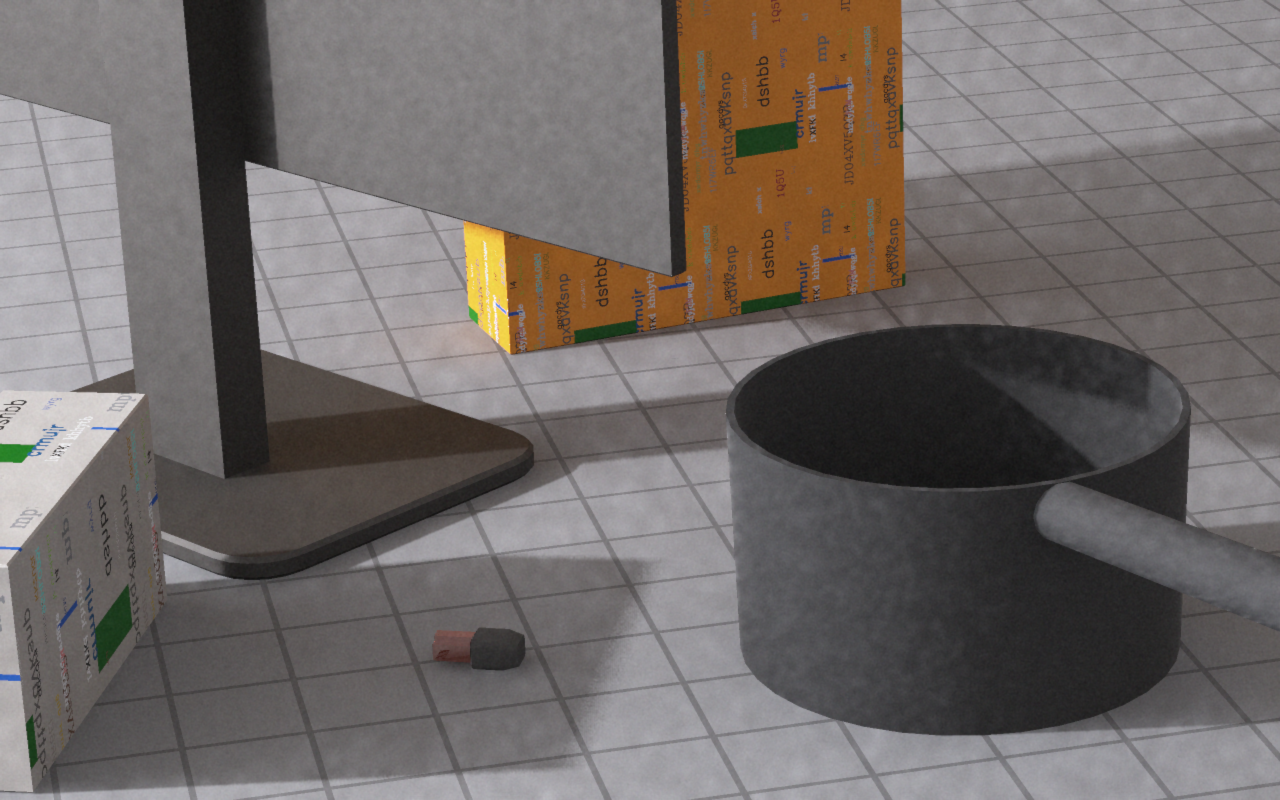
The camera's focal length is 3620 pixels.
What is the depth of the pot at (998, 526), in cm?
131.3
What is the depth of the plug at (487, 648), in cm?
137.7
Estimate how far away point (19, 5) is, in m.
1.567
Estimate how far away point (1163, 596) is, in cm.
131.0
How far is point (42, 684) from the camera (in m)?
1.281
